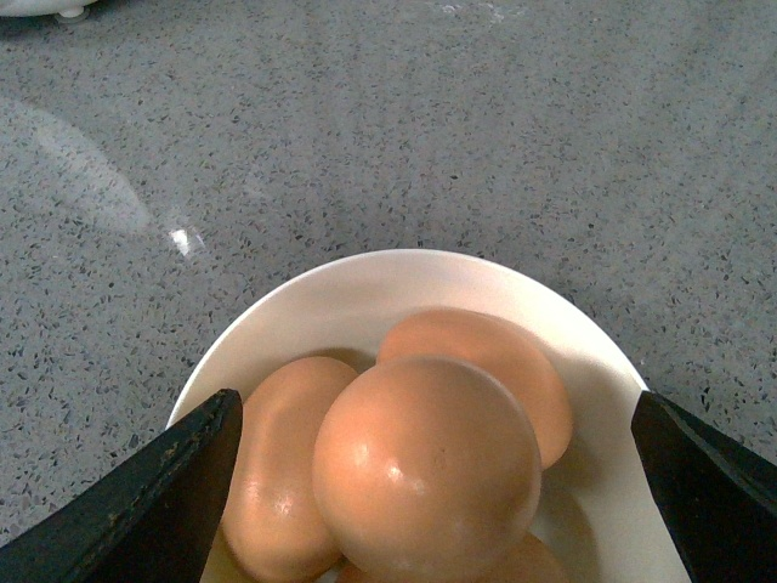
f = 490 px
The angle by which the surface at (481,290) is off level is 47 degrees.
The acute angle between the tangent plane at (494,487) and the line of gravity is 57 degrees.
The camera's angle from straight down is 31 degrees.
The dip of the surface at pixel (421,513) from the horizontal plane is 32 degrees.
